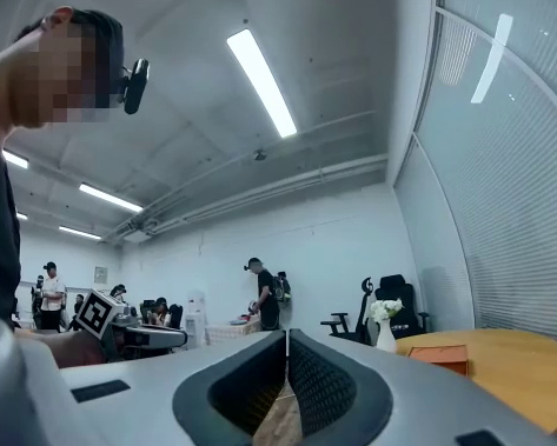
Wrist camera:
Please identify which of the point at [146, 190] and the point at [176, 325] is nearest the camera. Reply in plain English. Comparing the point at [146, 190] and the point at [176, 325], the smaller distance from the camera belongs to the point at [176, 325].
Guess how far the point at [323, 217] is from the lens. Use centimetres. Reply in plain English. The scene depth at the point at [323, 217] is 290 cm.
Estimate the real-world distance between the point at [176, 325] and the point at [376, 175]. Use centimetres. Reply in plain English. Taking depth into account, the point at [176, 325] and the point at [376, 175] are 432 cm apart.
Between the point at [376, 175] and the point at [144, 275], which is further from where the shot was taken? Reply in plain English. For the point at [144, 275] versus the point at [376, 175], the deeper object is the point at [144, 275].
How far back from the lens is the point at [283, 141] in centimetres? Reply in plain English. Along the camera's viewing axis, the point at [283, 141] is 284 cm out.
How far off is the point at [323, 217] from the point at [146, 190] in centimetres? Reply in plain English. The distance of the point at [146, 190] from the point at [323, 217] is about 407 cm.
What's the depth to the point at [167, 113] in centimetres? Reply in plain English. Relative to the camera, the point at [167, 113] sits at a depth of 236 cm.
